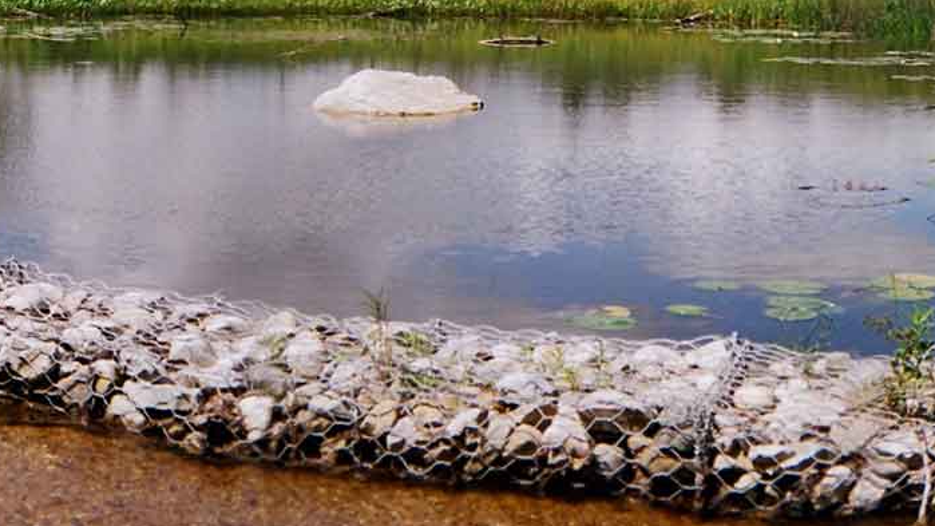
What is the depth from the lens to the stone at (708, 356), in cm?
550.8
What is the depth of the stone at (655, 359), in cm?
553.1
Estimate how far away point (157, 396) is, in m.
5.348
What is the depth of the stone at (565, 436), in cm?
490.2
